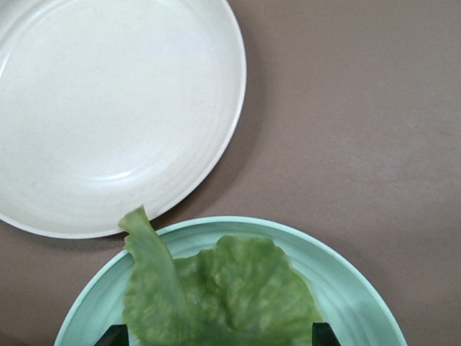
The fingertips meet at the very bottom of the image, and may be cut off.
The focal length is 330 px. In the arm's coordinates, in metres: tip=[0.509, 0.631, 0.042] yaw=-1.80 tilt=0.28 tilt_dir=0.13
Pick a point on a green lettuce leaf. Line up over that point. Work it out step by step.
Green lettuce leaf: at (216, 330)
Where the gripper would land: (229, 318)
Offset right in the picture: about -0.008 m
Offset up in the picture: about -0.007 m
Picture right, in the arm's axes = (cos(yaw), sin(yaw)) = (cos(-1.80), sin(-1.80)) = (-0.227, -0.974)
Picture up, in the arm's axes = (-sin(yaw), cos(yaw)) = (0.974, -0.227)
Move = offset right * picture right + offset up * picture up = -0.008 * (-0.227, -0.974) + (-0.007) * (0.974, -0.227) = (-0.005, 0.009) m
Target = tip + move = (0.509, 0.631) + (-0.005, 0.009) = (0.504, 0.640) m
Distance to move = sqrt((-0.005)^2 + 0.009^2) = 0.010 m
Lined up already (within 0.02 m)? 0.010 < 0.02, so yes
